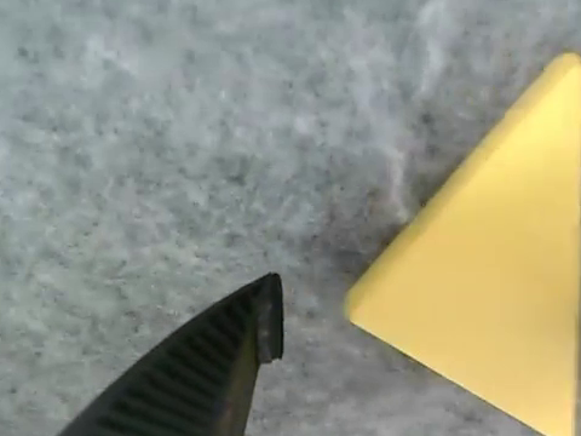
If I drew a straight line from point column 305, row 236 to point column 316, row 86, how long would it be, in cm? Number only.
3.5
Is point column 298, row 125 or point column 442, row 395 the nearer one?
point column 298, row 125
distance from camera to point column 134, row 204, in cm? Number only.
12.6
